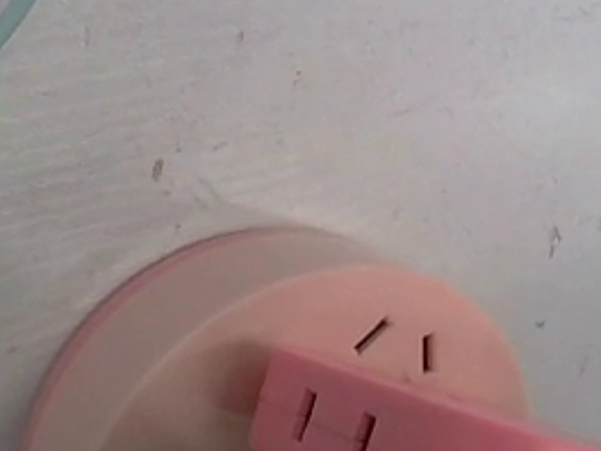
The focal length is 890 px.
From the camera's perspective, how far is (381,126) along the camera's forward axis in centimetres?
17.9

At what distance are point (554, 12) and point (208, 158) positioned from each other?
8.1 cm

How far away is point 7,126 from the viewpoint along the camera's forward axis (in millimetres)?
141

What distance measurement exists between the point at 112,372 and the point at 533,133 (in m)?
0.11

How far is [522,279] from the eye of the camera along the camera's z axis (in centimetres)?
20.9

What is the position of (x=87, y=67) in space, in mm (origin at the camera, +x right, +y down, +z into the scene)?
(-35, -26, 146)

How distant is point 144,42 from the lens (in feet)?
0.49

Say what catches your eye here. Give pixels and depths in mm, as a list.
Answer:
- socket block (178, 372): 139 mm

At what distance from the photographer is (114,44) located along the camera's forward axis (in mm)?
148

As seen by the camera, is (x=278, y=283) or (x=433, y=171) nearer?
(x=278, y=283)

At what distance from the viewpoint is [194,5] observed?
15.4 cm

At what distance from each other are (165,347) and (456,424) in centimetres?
5.4

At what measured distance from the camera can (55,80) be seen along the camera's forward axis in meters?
0.14

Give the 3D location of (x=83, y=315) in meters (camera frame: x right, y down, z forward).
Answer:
(-0.039, 0.016, 0.155)

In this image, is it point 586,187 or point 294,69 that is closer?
point 294,69

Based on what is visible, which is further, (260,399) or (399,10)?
(399,10)

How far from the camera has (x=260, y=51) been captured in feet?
0.53

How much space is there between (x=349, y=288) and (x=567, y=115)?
0.08m
